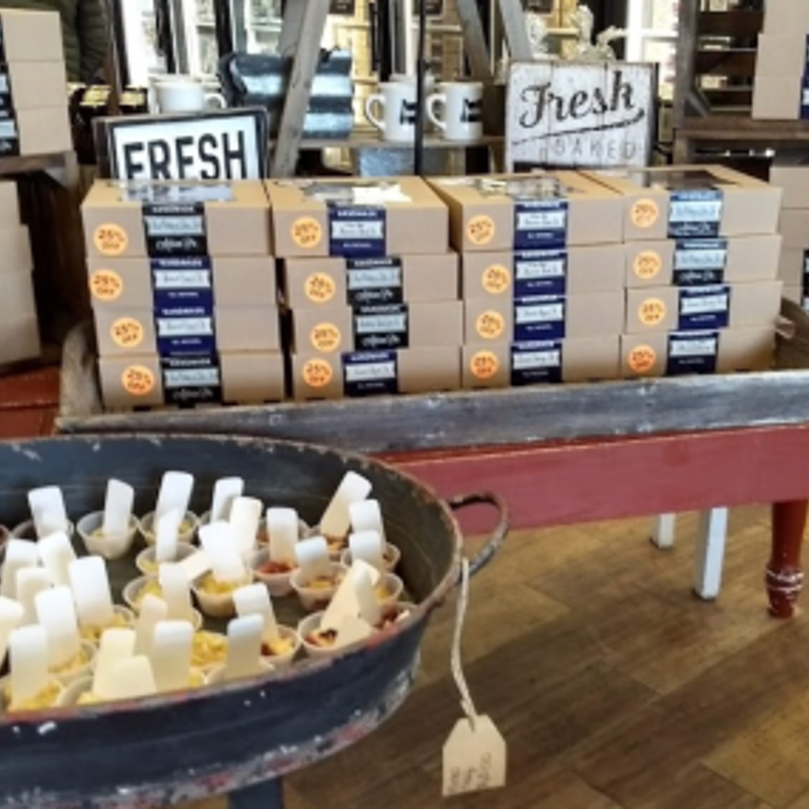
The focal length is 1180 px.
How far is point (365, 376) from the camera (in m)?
1.520
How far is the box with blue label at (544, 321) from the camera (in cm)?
154.9
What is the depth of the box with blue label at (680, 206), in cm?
157.0
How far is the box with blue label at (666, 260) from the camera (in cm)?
158.4
